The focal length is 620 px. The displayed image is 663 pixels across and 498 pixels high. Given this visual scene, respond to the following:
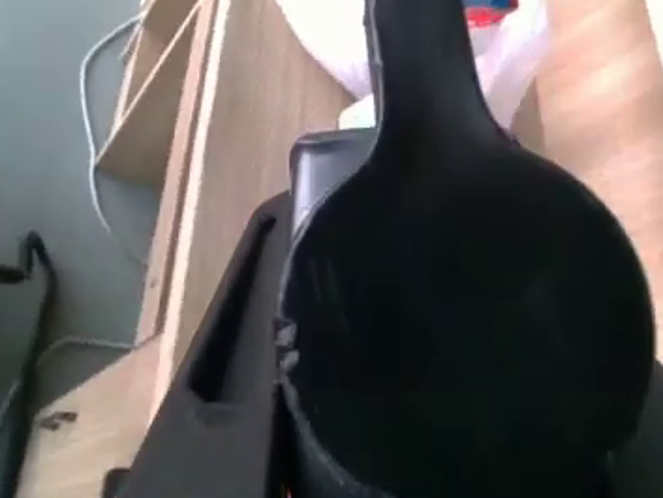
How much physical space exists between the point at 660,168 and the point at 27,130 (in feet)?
3.435

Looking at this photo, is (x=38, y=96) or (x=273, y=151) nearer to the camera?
(x=273, y=151)

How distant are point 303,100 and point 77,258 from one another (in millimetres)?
700

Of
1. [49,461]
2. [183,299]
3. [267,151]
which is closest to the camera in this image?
[183,299]

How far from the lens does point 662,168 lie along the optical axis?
66.5cm

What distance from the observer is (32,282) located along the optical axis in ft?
3.491

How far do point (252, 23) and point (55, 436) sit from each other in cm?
51.9

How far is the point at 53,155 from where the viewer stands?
3.789 ft

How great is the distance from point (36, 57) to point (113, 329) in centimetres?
55.8

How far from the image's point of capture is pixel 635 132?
70.4cm

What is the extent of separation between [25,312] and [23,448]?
8.65 inches

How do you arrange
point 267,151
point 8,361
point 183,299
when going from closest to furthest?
point 183,299 → point 267,151 → point 8,361

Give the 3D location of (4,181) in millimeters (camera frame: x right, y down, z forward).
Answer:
(-575, -120, 1087)

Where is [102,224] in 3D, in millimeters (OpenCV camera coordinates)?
(-431, -47, 1167)

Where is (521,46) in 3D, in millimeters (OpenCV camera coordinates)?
(204, -217, 652)

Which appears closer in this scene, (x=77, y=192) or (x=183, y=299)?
(x=183, y=299)

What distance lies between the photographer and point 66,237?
44.06 inches

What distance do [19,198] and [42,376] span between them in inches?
12.58

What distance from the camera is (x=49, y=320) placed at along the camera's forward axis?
1.056 metres

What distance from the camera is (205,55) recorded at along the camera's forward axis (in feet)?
2.159

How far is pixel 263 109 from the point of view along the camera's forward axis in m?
0.557

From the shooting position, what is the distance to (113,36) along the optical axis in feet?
4.305
